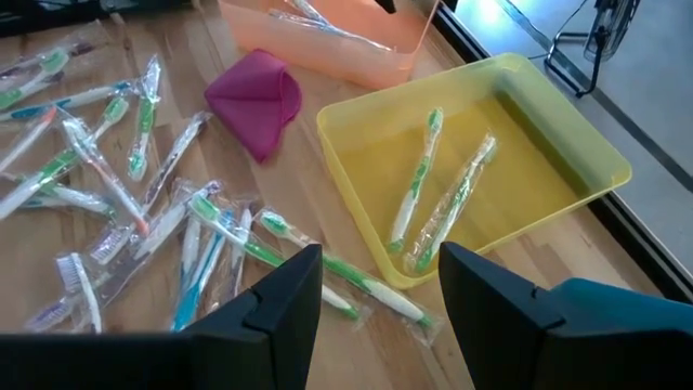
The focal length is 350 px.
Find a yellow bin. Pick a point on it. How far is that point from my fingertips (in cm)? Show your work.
Where the fingertips would meet: at (387, 254), depth ≈ 10.9 cm
Yellow bin: at (562, 163), depth ≈ 38.4 cm
Forward = object depth − fingertip depth = 38.4 − 10.9 = 27.5 cm
Right of the fingertips ≈ 22.0 cm
Down from the fingertips ≈ -5.3 cm
Distance = √(forward² + right² + down²) = √(27.5² + 22.0² + (-5.3)²) = 35.6 cm
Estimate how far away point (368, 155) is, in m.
0.393
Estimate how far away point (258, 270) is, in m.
0.321
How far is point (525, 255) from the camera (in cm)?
34.2
